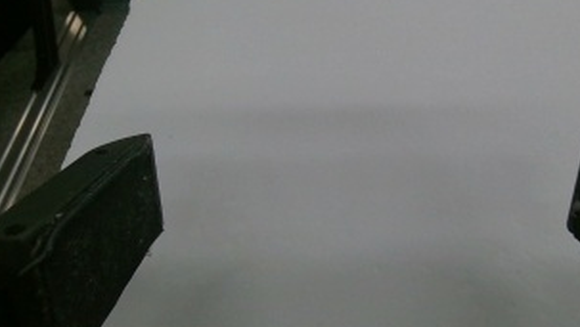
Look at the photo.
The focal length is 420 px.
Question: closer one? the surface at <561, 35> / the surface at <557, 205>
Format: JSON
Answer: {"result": "surface at <557, 205>"}

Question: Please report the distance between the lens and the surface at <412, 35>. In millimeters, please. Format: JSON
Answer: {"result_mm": 209}

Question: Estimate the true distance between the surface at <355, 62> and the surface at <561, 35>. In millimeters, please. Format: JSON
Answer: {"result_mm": 107}

